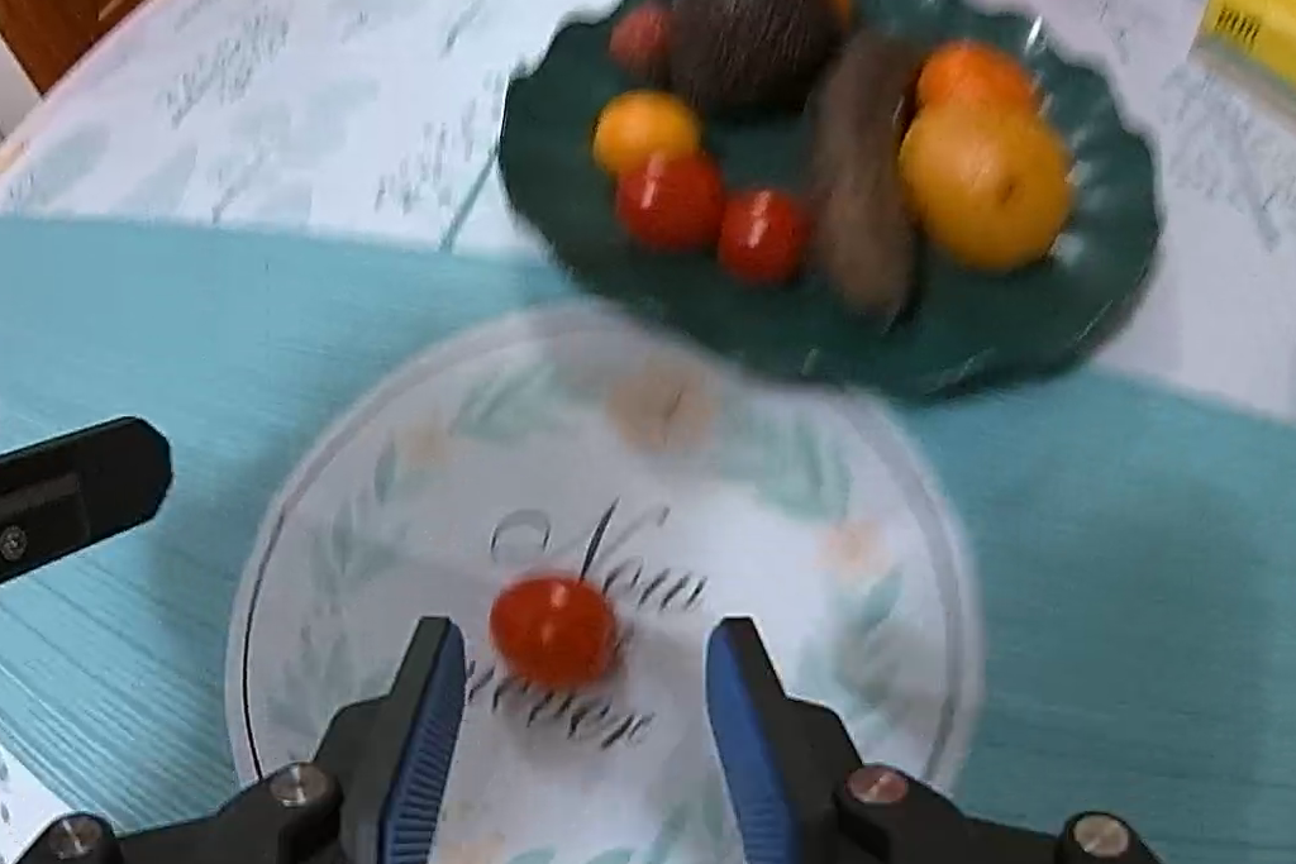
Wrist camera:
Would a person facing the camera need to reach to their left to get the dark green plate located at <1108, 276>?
yes
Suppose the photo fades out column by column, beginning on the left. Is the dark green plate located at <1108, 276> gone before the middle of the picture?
no
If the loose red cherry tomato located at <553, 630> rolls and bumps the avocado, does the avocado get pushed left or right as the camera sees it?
right
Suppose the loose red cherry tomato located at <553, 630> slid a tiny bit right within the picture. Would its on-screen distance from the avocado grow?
no
